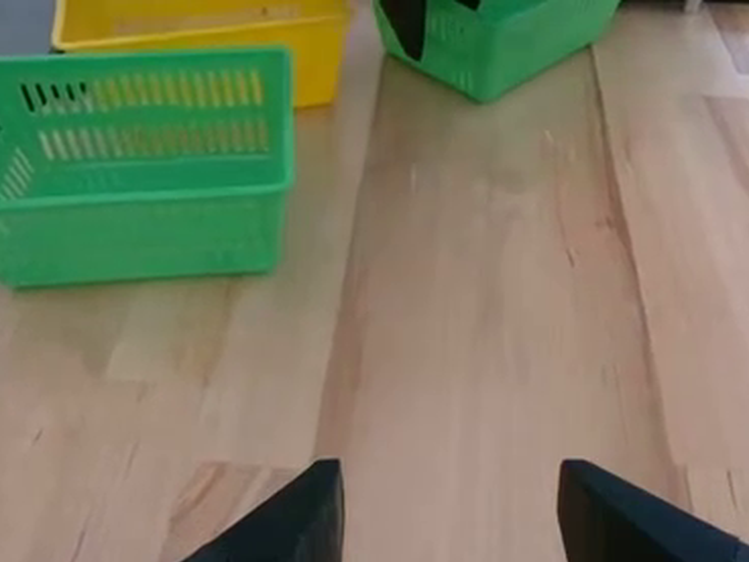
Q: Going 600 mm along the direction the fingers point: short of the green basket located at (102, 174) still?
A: No.
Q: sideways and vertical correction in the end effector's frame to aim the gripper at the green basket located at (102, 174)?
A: 17 cm to the left, 3 cm up.
